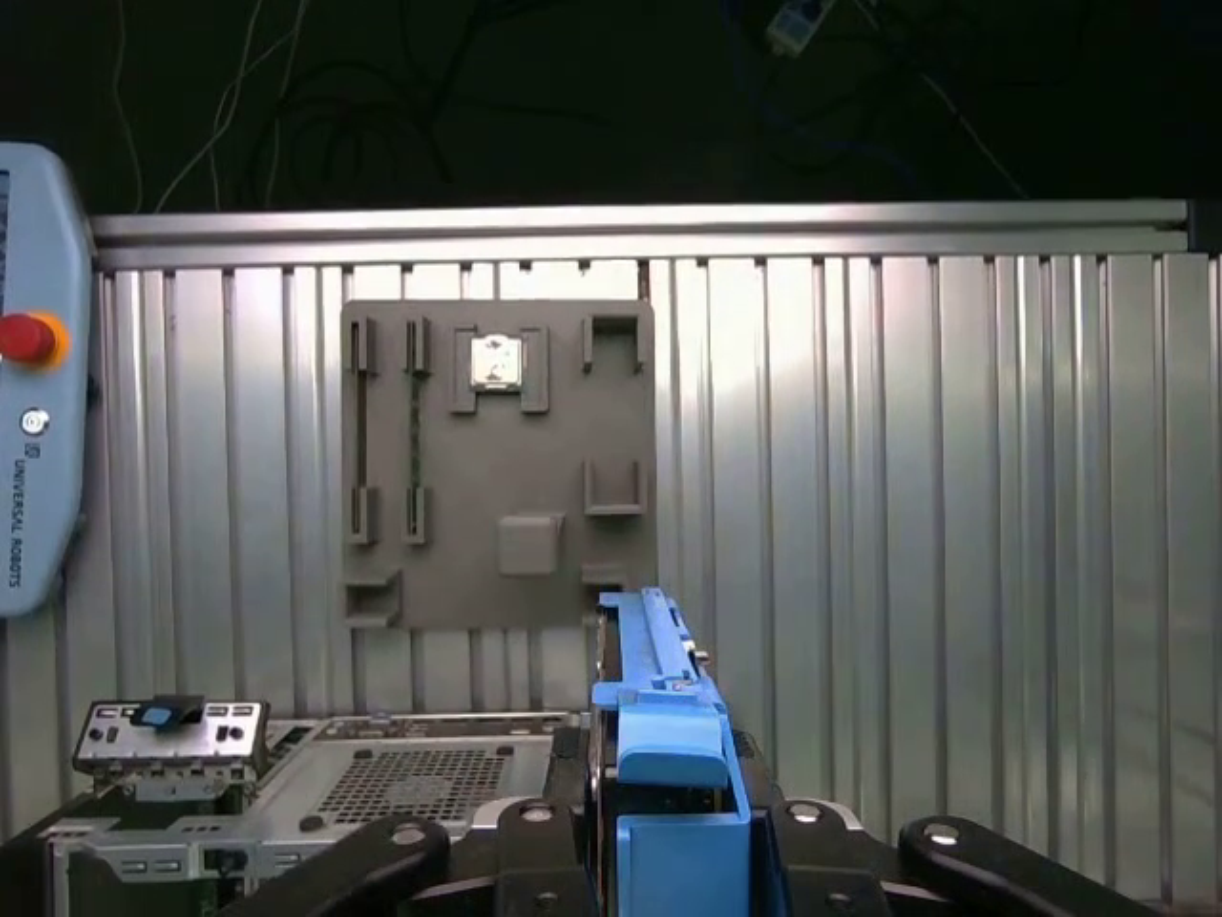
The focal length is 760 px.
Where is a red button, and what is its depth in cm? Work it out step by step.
Position in the image: (25, 339)
Endpoints: (27, 316), (27, 363)
Size in pixels = 363 - 316 = 47 px
Actual size ~ 2.9 cm
Depth = focal length * actual size / size in pixels = 760 * 2.9 / 47 = 46.9 cm
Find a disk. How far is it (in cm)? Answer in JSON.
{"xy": [659, 734], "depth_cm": 12.1}
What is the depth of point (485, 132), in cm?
134.2
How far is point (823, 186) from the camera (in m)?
1.36
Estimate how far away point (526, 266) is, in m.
0.51
